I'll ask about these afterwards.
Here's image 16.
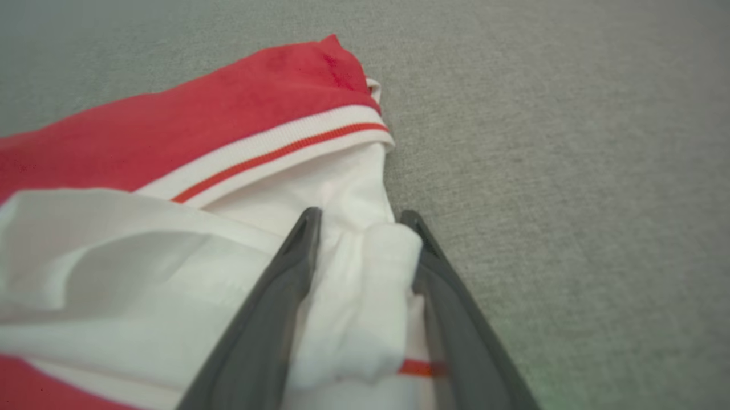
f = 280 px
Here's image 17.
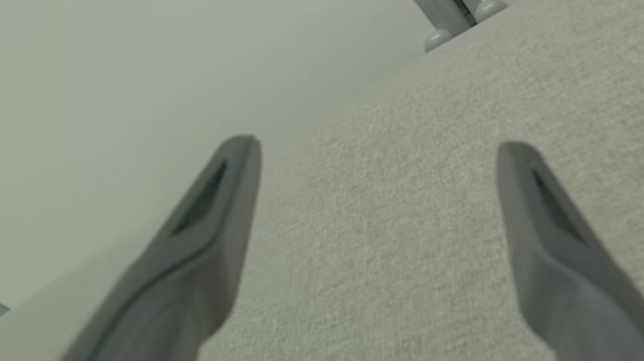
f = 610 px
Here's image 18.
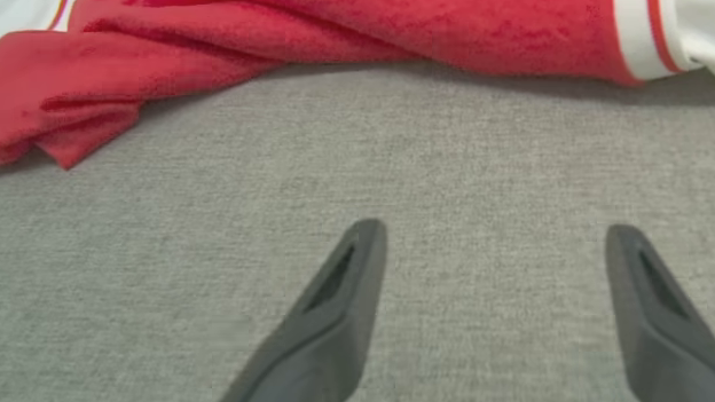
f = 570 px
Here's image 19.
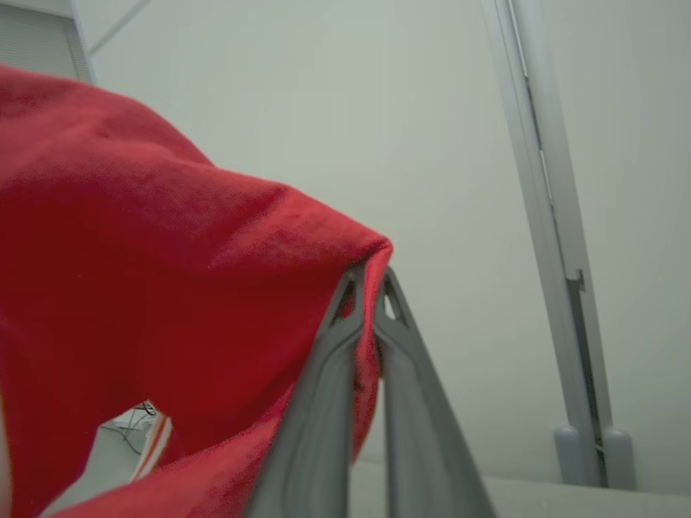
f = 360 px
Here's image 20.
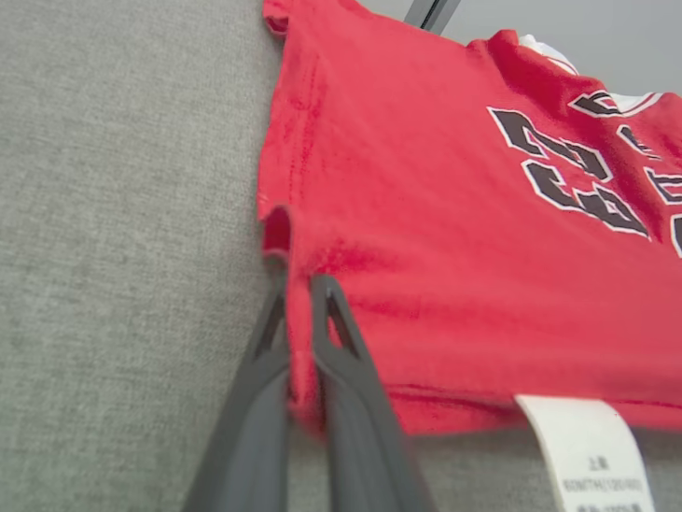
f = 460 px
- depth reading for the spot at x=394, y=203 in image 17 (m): 0.301
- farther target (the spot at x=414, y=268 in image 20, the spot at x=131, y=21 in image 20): spot at x=131, y=21 in image 20
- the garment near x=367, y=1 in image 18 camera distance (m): 0.203
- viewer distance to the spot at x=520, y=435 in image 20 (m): 0.145
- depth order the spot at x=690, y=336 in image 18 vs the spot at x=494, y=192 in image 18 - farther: spot at x=494, y=192 in image 18
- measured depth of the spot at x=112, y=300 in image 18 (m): 0.172
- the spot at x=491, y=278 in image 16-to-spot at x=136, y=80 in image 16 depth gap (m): 0.066
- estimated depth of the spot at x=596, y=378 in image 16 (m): 0.069
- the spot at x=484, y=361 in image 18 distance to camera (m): 0.125
